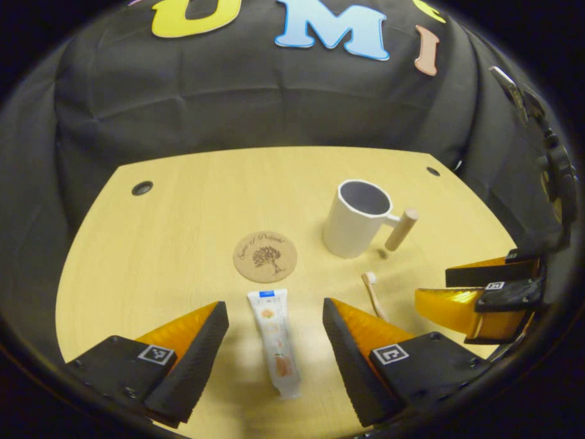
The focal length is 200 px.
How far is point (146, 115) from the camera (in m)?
0.503
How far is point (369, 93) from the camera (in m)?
0.560
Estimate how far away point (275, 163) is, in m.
0.511
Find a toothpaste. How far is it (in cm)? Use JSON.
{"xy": [269, 304], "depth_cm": 23.7}
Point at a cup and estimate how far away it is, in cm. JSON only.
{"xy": [363, 204], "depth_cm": 29.4}
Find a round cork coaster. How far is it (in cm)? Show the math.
Pixel: (264, 256)
Endpoints: (233, 257), (296, 257)
Size in pixels = 296 - 233 = 63 px
Actual size ≈ 9.5 cm
Distance = focal length · actual size / size in pixels = 200 · 9.5 / 63 = 30.2 cm
